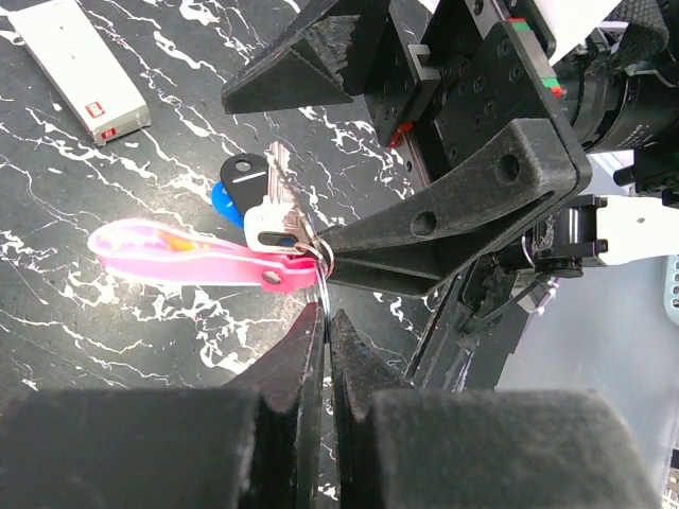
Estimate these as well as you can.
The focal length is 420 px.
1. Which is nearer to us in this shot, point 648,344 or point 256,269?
point 256,269
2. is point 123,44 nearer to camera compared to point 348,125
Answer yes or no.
Yes
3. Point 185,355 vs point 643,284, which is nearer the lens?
Point 185,355 is nearer the lens.
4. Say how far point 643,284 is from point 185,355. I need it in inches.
Straight line: 28.3 inches.
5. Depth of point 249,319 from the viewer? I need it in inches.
The camera is 16.5 inches from point 249,319.
